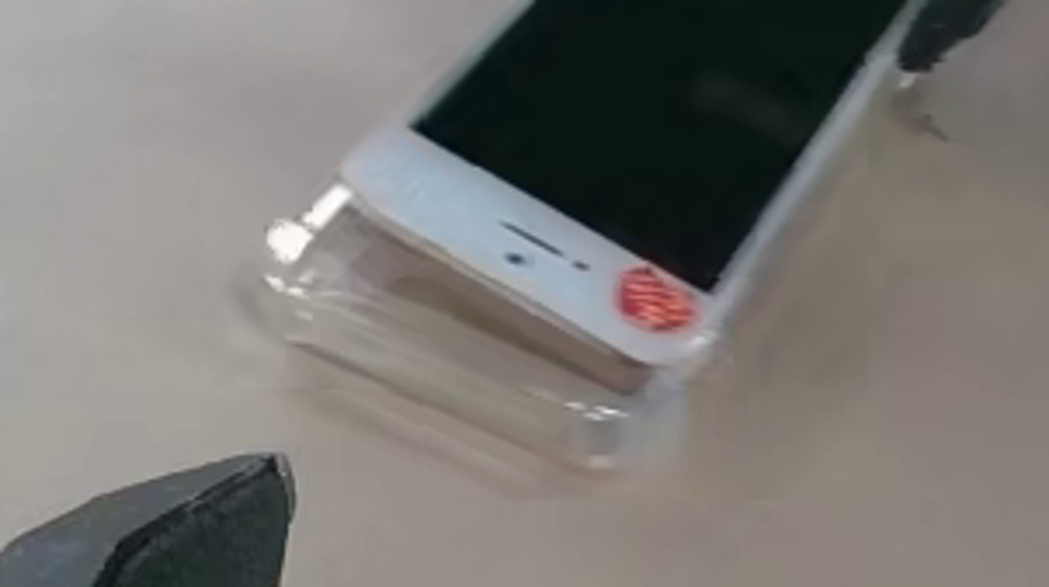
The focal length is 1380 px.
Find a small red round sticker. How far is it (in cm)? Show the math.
Pixel: (658, 303)
Edges: (620, 283), (694, 321)
Size in pixels = √((694 − 620)² + (321 − 283)²) = 83 px
Actual size ≈ 1.1 cm
Depth = focal length × actual size ÷ size in pixels = 1380 × 1.1 ÷ 83 = 18.3 cm
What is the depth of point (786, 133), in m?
0.206
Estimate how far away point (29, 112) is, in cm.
19.5
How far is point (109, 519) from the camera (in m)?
0.080
